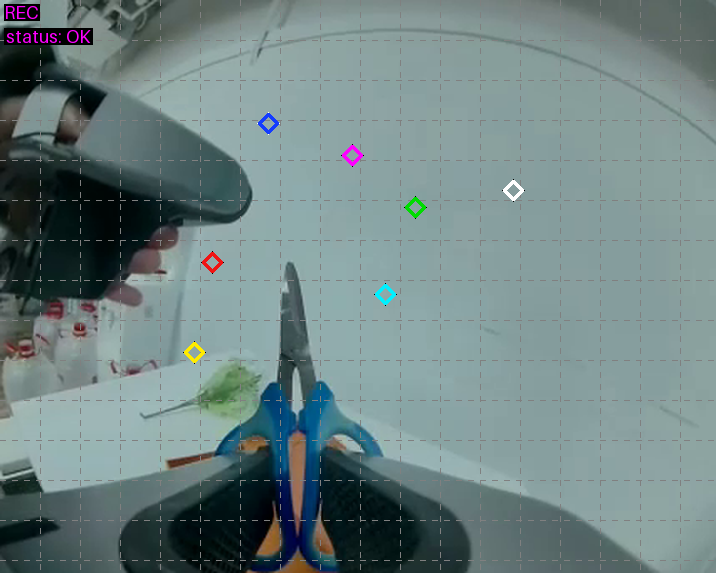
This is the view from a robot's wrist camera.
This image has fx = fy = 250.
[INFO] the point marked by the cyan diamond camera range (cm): 79.4
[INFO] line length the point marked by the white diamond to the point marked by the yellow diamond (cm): 135.7
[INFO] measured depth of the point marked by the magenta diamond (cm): 85.4
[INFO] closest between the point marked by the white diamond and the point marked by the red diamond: point marked by the white diamond
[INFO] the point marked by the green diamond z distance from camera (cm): 79.4
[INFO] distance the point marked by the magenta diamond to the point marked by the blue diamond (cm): 42.8
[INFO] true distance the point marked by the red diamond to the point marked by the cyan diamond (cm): 73.1
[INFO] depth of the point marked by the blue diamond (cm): 95.0
